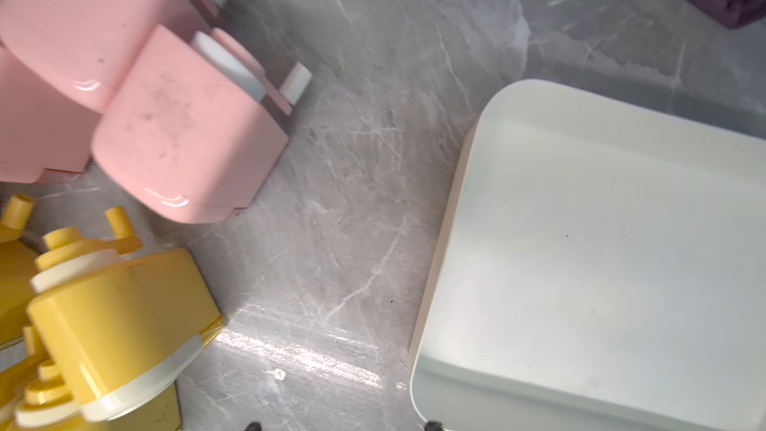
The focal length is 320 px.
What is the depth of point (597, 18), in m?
0.196
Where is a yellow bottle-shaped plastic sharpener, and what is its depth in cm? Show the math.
Pixel: (125, 320)
Opposite edges: (84, 239), (165, 388)
Size in pixels = √((165 - 84)² + (388 - 239)²) = 170 px
Actual size ≈ 7.9 cm
Distance from the camera = focal length · actual size / size in pixels = 320 · 7.9 / 170 = 14.9 cm
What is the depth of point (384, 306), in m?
0.223
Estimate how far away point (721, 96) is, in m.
0.201
